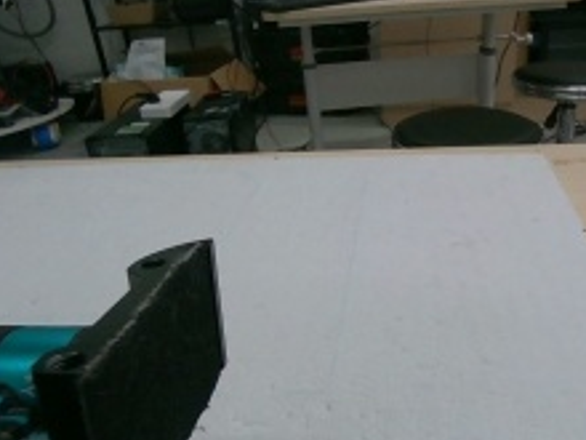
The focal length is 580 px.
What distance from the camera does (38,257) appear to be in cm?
33.7

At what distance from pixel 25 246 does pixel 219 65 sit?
2546 millimetres

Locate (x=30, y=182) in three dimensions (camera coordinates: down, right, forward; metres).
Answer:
(-0.026, -0.183, 0.450)

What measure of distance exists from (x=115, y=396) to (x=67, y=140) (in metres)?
3.105

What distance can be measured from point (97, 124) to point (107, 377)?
3281mm

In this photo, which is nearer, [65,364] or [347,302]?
[65,364]

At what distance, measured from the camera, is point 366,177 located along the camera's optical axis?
38.9cm

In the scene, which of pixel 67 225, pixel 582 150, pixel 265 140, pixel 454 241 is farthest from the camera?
pixel 265 140

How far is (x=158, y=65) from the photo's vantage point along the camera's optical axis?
2660 millimetres

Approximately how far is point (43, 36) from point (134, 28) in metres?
0.562

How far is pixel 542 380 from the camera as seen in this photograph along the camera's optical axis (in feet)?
0.636

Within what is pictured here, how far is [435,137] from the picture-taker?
45.52 inches

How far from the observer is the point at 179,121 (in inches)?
71.35

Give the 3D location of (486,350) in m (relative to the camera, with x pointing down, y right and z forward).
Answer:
(0.050, 0.074, 0.213)

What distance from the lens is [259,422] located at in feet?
0.651

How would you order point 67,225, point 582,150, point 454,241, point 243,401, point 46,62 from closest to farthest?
point 243,401, point 454,241, point 67,225, point 582,150, point 46,62

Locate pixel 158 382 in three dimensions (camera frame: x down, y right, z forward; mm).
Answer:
(22, -17, 79)

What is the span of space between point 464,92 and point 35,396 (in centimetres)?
195.8

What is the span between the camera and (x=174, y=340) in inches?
3.33

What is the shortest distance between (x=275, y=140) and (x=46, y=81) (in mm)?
1263

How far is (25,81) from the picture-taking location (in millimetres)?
3077

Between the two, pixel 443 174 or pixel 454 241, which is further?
pixel 443 174
